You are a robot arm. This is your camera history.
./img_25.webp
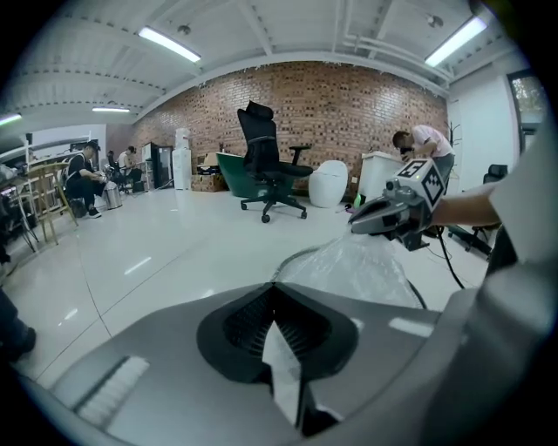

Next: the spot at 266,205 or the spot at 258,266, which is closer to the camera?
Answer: The spot at 258,266.
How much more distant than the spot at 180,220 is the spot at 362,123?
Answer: Around 0.552 m.
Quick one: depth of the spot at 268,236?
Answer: Around 0.833 m.
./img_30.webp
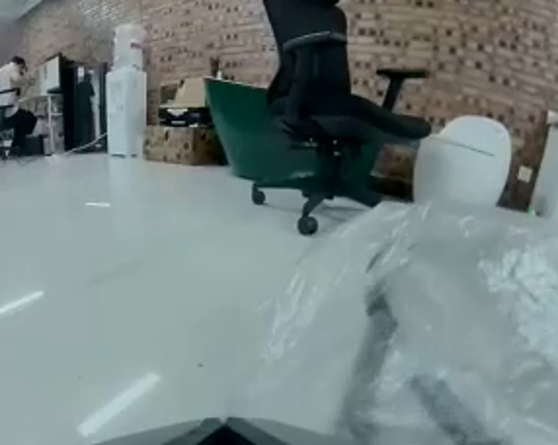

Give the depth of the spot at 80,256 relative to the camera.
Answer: Around 0.652 m.
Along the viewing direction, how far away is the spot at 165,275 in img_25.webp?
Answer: Around 0.441 m.
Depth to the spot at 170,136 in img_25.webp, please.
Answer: Around 2.394 m.
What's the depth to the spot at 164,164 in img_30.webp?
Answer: Around 2.242 m.
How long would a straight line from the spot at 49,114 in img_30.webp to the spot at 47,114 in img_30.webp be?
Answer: Around 0.055 m.
